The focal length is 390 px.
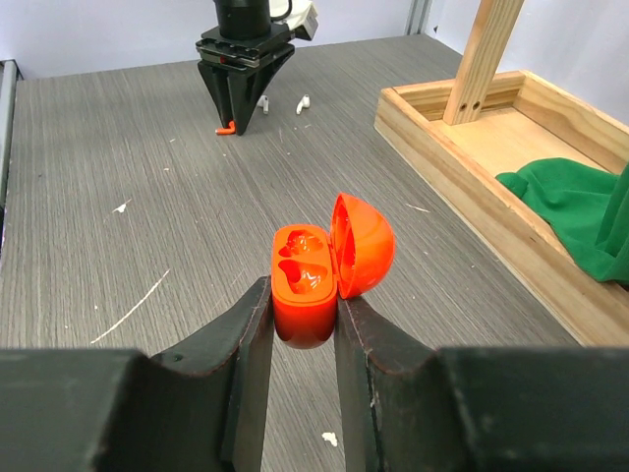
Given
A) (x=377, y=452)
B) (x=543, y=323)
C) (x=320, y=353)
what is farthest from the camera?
(x=543, y=323)

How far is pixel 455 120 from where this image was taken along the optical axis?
49.8 cm

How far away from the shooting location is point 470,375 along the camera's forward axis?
0.033 metres

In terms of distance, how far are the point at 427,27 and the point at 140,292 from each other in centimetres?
77.2

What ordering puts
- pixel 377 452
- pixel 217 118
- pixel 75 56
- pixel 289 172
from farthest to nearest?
1. pixel 75 56
2. pixel 217 118
3. pixel 289 172
4. pixel 377 452

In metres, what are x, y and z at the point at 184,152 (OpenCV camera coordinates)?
(-0.141, -0.099, 0.435)

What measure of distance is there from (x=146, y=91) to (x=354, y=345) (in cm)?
54.8

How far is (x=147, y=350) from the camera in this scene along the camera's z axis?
0.890ft

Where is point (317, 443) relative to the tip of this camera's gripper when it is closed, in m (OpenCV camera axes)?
(0.008, 0.107, 0.087)

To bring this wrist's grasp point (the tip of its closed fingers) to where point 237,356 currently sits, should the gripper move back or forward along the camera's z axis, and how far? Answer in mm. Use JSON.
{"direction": "back", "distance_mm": 72}

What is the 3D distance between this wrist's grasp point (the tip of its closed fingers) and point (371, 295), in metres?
0.176

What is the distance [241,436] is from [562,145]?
1.810 ft

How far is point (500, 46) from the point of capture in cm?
44.0

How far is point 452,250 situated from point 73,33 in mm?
609

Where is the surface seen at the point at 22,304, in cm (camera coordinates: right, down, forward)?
(-21.8, 4.8, 29.0)

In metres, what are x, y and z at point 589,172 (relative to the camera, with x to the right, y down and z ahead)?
(0.301, -0.073, 0.411)

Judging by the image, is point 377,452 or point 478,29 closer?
point 377,452

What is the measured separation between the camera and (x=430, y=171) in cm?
41.1

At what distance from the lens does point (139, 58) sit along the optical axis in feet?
2.023

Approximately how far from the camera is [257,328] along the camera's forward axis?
0.097m

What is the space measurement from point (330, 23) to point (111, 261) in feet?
2.016

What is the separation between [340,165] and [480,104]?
0.215 meters

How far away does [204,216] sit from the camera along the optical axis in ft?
1.201

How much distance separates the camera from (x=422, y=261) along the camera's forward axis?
34.5 cm

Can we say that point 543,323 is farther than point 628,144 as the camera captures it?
No

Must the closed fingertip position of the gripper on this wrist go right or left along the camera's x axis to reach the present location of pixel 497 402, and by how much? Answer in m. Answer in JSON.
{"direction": "right", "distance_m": 0.018}

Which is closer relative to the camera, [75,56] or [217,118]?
[217,118]
